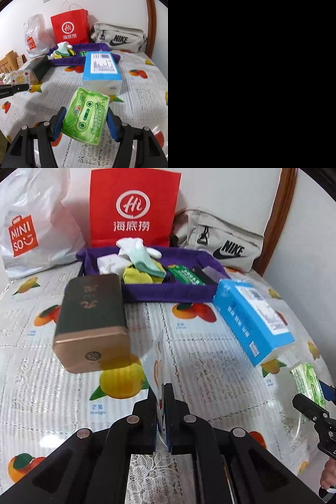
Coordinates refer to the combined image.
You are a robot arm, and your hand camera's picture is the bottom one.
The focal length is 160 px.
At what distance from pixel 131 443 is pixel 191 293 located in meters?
0.263

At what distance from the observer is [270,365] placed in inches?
9.33

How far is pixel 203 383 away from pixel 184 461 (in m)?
0.099

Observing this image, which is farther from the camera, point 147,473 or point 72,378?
point 72,378

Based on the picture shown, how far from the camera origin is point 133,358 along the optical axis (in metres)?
0.198

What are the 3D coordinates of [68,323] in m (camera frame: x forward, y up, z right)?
(0.137, 0.014, -0.100)

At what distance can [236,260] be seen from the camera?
46.6 cm

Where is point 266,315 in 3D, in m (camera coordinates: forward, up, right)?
(0.227, 0.037, 0.164)

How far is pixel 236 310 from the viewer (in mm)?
249

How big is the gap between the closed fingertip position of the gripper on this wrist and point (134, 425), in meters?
0.064

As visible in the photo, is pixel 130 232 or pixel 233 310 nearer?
pixel 233 310

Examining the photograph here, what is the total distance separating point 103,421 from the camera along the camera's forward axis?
138 millimetres

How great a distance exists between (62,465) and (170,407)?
0.210 ft

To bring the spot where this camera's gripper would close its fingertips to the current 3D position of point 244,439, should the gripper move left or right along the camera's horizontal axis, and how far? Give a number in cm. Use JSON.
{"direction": "right", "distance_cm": 4.2}

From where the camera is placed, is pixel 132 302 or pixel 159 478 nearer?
pixel 159 478

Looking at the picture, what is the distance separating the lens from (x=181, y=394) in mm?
178

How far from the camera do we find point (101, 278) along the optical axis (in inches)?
7.72

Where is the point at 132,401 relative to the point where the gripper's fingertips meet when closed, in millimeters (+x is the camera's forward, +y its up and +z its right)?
(33, -27, -32)

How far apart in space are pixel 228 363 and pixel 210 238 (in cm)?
38.9

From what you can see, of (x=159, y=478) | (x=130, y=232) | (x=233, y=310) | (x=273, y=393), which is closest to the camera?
(x=159, y=478)

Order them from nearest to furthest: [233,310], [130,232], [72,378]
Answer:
[72,378], [233,310], [130,232]

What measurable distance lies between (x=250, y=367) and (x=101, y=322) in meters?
0.220

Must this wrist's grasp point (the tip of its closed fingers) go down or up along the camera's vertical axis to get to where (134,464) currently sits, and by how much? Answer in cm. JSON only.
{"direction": "down", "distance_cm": 8.2}

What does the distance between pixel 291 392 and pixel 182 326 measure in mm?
232

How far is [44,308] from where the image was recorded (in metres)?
0.223

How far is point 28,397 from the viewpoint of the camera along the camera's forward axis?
4.98 inches

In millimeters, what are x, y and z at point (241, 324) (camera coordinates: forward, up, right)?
(242, 21, 121)
